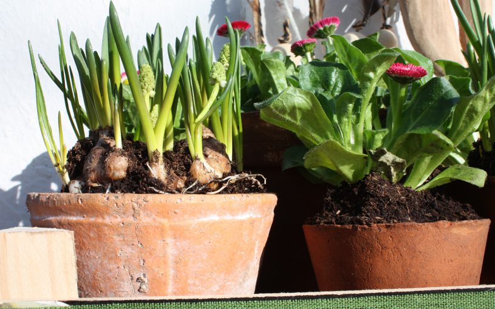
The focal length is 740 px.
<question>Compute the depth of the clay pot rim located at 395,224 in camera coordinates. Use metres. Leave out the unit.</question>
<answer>0.508</answer>
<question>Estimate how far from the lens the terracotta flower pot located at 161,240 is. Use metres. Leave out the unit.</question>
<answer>0.489</answer>
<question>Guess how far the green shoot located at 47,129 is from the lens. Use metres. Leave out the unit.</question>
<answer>0.579</answer>
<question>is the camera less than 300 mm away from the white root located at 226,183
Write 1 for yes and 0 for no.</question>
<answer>0</answer>
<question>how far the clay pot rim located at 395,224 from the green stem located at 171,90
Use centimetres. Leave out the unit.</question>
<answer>18.4</answer>
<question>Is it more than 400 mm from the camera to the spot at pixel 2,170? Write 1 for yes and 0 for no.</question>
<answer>1</answer>
